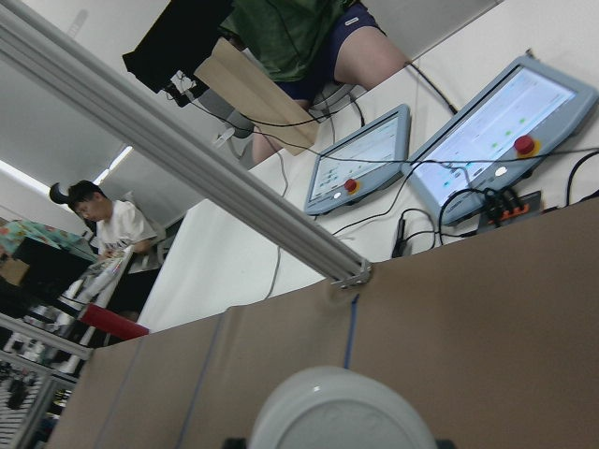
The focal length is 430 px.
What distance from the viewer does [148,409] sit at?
0.978 meters

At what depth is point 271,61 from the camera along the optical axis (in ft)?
5.029

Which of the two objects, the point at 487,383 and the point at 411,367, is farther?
the point at 411,367

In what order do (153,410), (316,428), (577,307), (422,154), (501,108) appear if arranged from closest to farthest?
1. (316,428)
2. (577,307)
3. (501,108)
4. (422,154)
5. (153,410)

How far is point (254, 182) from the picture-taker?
0.548 metres

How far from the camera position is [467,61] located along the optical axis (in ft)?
3.173

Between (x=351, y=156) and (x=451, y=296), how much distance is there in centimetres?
58.0

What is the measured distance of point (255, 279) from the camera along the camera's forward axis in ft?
3.787

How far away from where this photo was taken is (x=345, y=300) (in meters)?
0.686

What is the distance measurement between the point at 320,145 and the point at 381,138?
0.308 m

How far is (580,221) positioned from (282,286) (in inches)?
26.96

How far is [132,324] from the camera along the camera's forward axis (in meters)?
1.462

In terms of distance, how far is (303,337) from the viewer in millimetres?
717

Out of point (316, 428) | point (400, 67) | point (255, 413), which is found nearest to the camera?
point (316, 428)

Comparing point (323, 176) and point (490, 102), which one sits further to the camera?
point (323, 176)

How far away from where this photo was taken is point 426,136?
0.938 m

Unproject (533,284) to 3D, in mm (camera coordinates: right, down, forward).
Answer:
(257, 68, 478)

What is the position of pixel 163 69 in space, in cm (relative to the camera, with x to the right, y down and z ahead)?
(-39.5, -44.2, 124.6)

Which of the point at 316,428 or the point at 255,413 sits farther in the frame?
the point at 255,413

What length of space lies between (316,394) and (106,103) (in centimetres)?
42.8

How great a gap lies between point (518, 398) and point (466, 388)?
0.057 metres

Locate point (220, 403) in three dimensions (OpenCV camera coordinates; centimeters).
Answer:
(-14.7, 33.0, 79.0)

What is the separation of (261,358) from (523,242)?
0.475 m
